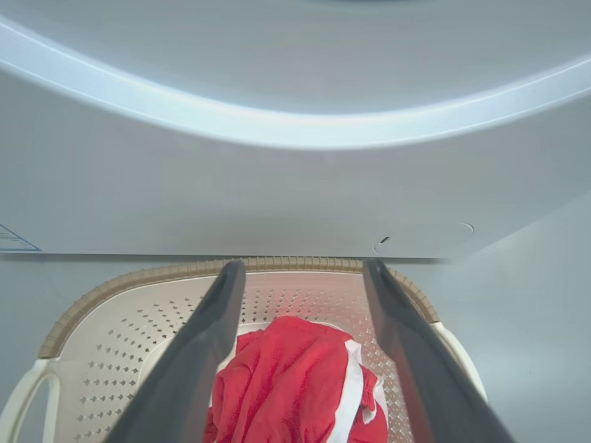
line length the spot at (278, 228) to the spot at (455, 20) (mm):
203
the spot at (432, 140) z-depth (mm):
180
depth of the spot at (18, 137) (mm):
159
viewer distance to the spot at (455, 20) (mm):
133
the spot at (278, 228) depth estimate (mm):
284
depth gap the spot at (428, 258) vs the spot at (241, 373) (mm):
192
